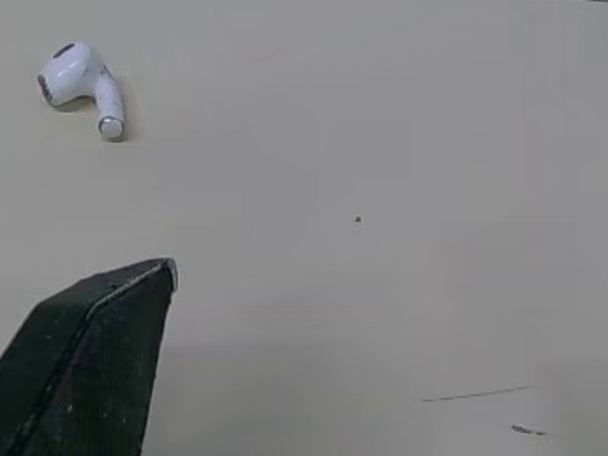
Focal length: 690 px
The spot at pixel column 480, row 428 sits 0.127 m from the camera.
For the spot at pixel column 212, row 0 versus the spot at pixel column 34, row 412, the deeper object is the spot at pixel column 212, row 0.
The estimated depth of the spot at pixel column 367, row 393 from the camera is 0.130 m.
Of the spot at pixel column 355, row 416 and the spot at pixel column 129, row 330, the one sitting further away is the spot at pixel column 355, row 416.
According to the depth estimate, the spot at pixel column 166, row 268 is 0.101 m from the camera.
